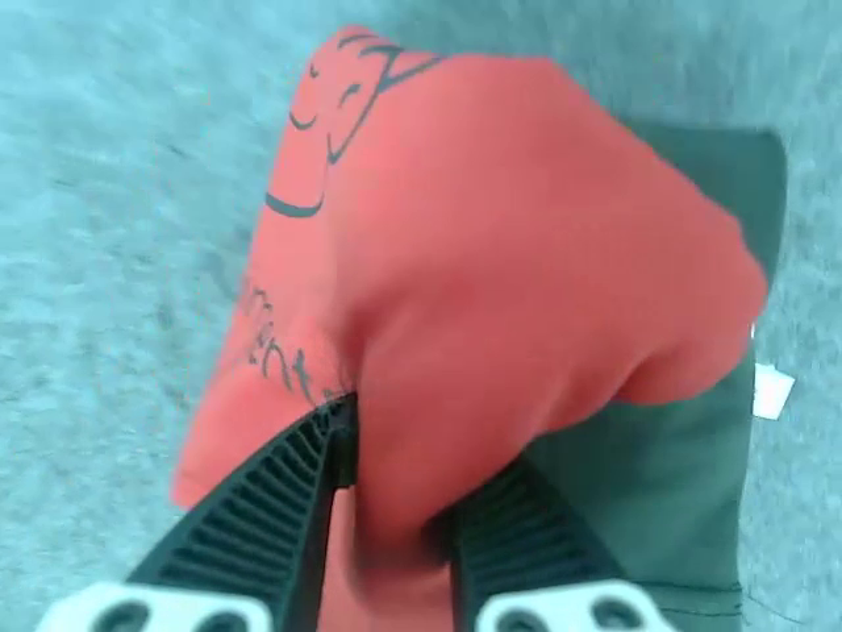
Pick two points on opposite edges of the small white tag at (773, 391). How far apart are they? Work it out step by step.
Actual size ≈ 2.3 cm
Edges: (772, 419), (775, 369)
Size in the image = sqrt((775 - 772)^2 + (419 - 369)^2) = 50 px
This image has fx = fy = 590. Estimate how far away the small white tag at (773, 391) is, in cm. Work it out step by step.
Depth = focal length * actual size / size in the image = 590 * 2.3 / 50 = 27.1 cm
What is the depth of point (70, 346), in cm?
25.6
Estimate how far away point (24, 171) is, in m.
0.251
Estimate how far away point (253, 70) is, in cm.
25.0
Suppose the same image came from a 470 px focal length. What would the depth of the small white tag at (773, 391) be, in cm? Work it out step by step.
Depth = focal length * actual size / size in the image = 470 * 2.3 / 50 = 21.6 cm
